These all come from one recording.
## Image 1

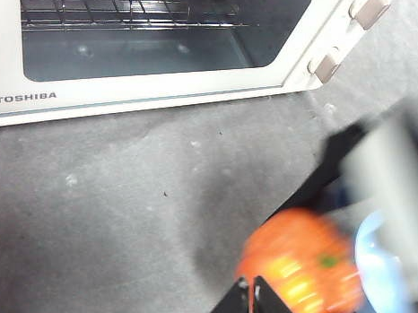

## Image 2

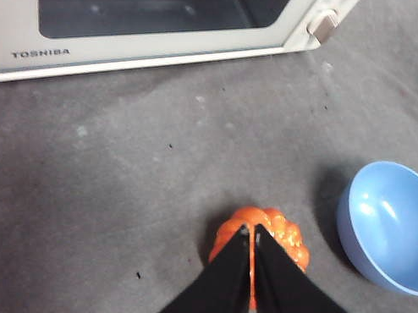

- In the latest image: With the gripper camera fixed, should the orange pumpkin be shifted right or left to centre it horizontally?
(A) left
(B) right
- A
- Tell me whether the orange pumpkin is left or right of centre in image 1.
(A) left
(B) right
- B
